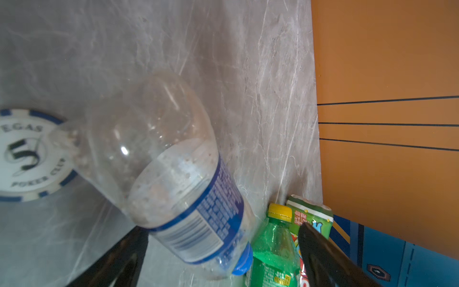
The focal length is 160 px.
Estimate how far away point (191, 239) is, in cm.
7.7
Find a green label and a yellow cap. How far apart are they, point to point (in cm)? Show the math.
Green label: pixel (263, 275), depth ~ 17.7 cm
Yellow cap: pixel (278, 211), depth ~ 20.8 cm
Offset in the image plane ~ 5.9 cm
Depth offset = 20.8 - 17.7 = 3.1 cm
Distance = sqrt(offset in the image plane**2 + depth offset**2) = sqrt(5.9**2 + 3.1**2) = 6.7 cm
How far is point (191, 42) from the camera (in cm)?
12.7
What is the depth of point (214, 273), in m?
0.10
